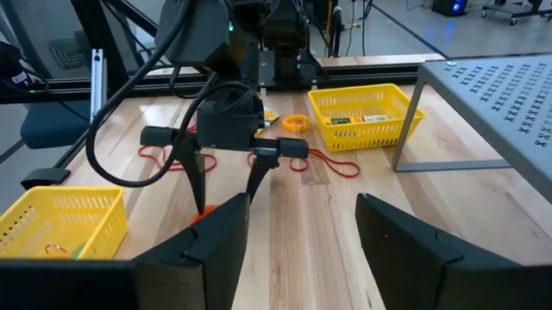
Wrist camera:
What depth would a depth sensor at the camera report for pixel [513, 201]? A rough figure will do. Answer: 35 cm
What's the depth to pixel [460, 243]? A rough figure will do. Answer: 7 cm
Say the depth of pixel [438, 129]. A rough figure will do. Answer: 47 cm
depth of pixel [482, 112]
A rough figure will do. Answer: 22 cm
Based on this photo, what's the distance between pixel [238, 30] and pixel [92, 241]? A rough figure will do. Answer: 24 cm
